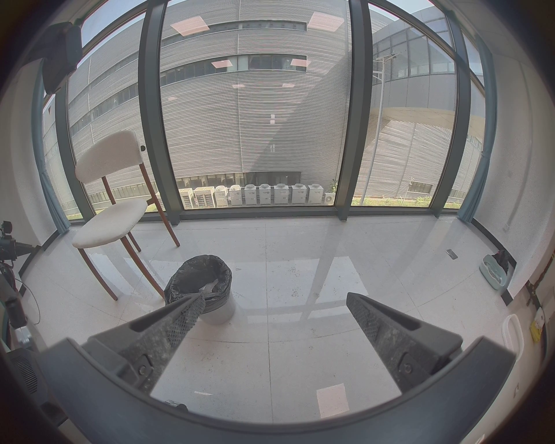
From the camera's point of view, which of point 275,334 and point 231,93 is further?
point 231,93

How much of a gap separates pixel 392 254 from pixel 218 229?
1280 mm

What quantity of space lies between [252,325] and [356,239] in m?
0.866

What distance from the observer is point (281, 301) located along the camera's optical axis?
2.207 feet

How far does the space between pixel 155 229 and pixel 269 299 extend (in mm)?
1128

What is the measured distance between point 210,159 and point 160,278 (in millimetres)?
898

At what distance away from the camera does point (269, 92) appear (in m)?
0.804

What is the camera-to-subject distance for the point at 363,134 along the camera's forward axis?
837mm

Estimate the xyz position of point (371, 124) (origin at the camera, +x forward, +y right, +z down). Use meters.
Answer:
(0.897, 0.731, -0.751)

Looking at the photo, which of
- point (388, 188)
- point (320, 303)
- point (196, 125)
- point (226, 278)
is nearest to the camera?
point (226, 278)

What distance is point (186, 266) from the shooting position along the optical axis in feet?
1.735

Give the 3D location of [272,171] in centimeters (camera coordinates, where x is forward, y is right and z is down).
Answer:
(113.8, -3.2, -40.3)

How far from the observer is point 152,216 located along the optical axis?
1.146m

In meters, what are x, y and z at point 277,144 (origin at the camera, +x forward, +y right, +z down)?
(1.022, 0.006, -0.571)

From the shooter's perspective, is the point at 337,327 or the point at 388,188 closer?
the point at 337,327

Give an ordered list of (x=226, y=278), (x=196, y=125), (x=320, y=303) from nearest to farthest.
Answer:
(x=226, y=278) → (x=320, y=303) → (x=196, y=125)

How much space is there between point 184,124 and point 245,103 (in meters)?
0.469

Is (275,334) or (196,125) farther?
(196,125)

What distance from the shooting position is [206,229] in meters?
1.104

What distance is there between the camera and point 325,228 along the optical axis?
1123mm

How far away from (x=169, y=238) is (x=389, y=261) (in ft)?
5.160

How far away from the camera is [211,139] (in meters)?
0.961

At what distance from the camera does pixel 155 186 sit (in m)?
1.053
